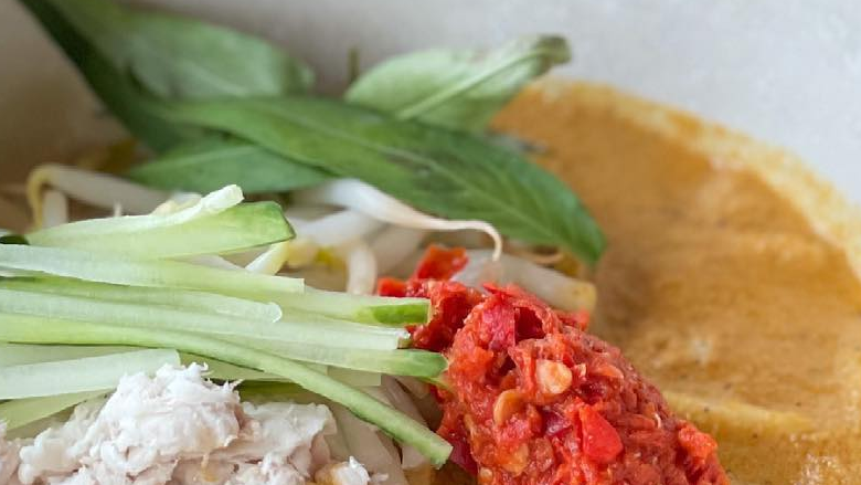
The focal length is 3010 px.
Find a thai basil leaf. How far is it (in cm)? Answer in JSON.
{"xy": [411, 164], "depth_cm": 41.5}
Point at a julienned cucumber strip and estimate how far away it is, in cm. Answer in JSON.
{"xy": [160, 278], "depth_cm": 37.9}
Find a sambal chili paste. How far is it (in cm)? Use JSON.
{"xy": [575, 445], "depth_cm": 36.9}
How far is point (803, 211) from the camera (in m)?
0.44
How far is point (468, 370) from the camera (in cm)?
37.6
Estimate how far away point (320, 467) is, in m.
0.36
